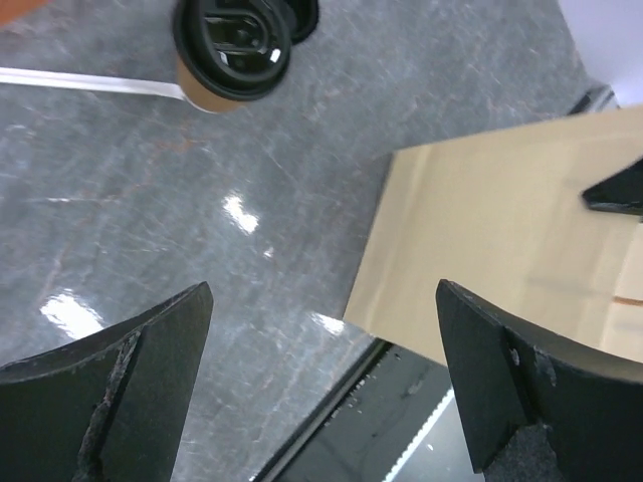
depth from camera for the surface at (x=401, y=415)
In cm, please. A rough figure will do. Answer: That's 49 cm.
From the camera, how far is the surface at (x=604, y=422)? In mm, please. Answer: It's about 60 mm away.
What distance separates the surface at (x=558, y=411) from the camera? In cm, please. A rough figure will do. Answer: Close to 7 cm.
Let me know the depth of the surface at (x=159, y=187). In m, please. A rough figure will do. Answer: Its depth is about 0.35 m.
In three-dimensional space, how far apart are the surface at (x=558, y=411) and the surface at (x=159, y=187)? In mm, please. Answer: ~352 mm
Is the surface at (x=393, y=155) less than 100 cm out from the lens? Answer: yes
